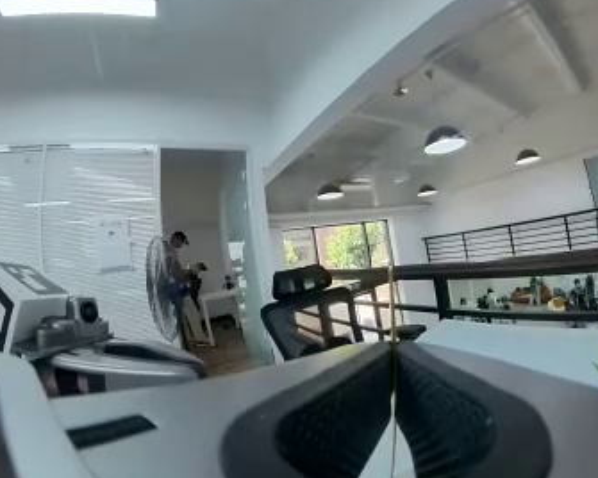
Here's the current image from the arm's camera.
1. Say whether the point at (316,330) sits closer to the lens than the point at (516,57) does.
Yep
2. What is the true 3D distance from the point at (316,330) to the point at (445,216)? Tell me briefly.
Close to 677 centimetres.
3. Nearer to camera: the point at (523,216), or the point at (445,216)? Tell me briefly.
The point at (523,216) is closer to the camera.
4. How much further from the camera does the point at (504,234) appear to be than the point at (302,309)? Tell me briefly.
The point at (504,234) sits 381 centimetres further back.
5. How far is the point at (504,234) from the point at (516,57)? Tell me briefly.
435 centimetres
